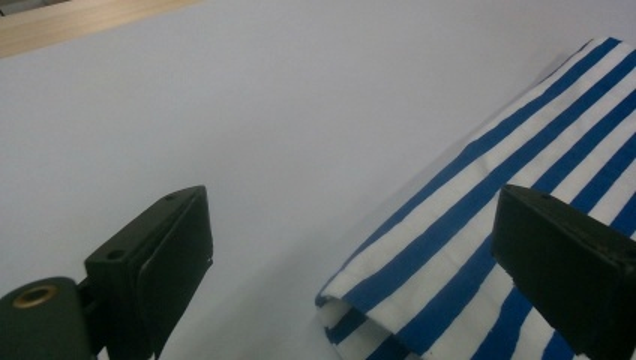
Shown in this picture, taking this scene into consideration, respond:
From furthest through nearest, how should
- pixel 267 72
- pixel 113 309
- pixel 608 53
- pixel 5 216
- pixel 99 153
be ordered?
pixel 608 53 → pixel 267 72 → pixel 99 153 → pixel 5 216 → pixel 113 309

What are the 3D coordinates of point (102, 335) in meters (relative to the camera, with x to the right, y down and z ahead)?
(-0.040, 0.029, 0.060)

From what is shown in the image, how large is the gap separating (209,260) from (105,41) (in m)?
0.21

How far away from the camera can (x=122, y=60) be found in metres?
0.21

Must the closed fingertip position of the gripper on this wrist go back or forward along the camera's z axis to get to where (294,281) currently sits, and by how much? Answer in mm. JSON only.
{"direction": "forward", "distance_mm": 22}

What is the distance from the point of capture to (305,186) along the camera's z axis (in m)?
0.16

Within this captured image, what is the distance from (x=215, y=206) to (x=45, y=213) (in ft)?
0.25

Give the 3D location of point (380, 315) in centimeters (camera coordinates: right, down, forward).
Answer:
(2.4, 5.3, 12.8)

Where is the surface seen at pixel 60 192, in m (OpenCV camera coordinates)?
(-0.122, 0.006, 0.153)

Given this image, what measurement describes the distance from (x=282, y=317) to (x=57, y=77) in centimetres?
20.0

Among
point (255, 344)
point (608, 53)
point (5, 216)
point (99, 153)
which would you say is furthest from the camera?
point (608, 53)

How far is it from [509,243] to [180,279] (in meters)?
0.08

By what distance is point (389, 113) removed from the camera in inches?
7.71

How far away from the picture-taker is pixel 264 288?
13.3cm

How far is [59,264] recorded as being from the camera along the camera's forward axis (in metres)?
0.13

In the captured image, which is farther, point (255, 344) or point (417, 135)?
point (417, 135)

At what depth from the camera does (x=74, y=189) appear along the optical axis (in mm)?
154

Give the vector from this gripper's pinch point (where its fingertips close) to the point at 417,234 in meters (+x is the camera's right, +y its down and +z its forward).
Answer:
(0.036, 0.018, 0.035)

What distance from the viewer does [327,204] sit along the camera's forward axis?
0.16 meters

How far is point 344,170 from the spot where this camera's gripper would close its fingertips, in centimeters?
5.8

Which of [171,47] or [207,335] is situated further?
[171,47]

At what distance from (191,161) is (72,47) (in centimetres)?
13.6

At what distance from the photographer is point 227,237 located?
0.477ft

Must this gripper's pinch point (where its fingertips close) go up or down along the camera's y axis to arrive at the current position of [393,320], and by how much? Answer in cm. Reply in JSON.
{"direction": "down", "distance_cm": 4.8}

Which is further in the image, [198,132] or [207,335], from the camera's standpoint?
[198,132]

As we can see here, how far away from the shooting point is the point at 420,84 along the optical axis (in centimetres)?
21.2

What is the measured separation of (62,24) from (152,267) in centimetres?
30.3
